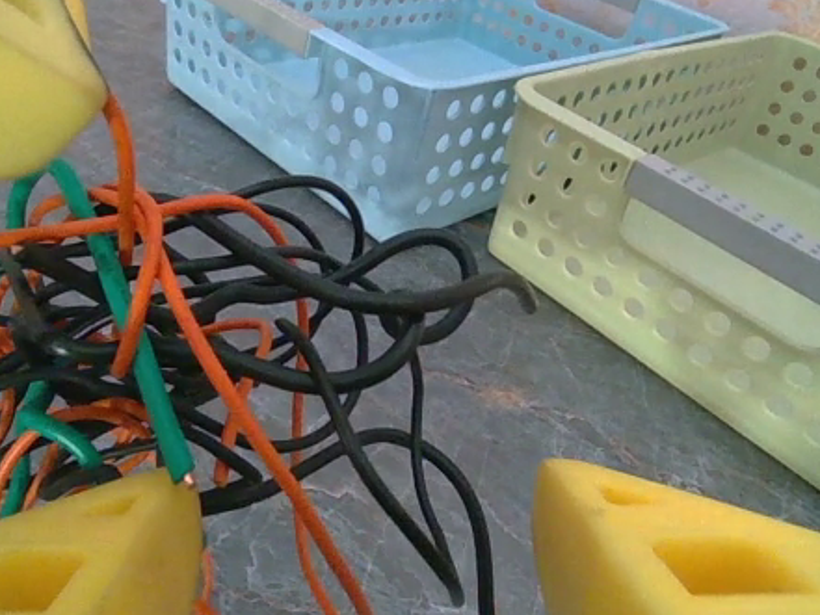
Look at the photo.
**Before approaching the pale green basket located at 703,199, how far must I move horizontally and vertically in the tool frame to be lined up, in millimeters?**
right: 111 millimeters; down: 24 millimeters

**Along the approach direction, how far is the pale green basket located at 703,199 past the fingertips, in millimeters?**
approximately 147 millimeters

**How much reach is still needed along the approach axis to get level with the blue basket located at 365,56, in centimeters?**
approximately 21.4 centimeters

